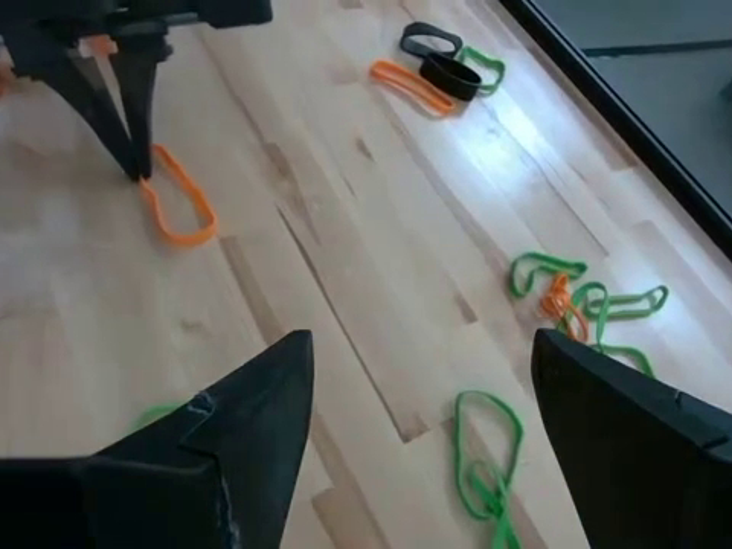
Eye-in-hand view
- In this image, which is closer: the surface at [525, 256] or the surface at [253, 263]?
= surface at [253, 263]
- I'm trying to tell which is farther from the camera, the surface at [139, 372] or the surface at [202, 180].
= surface at [202, 180]
- Out of the surface at [334, 232] and the surface at [343, 61], which is closer in?
= surface at [334, 232]
- Tell me the distance from the viewpoint to the surface at [401, 507]. Give it in inches. Leave out the unit.
= 9.8
- Next, the distance between the surface at [343, 61] and the surface at [525, 256]. Give it in inches. Leave out the unit.
= 8.8
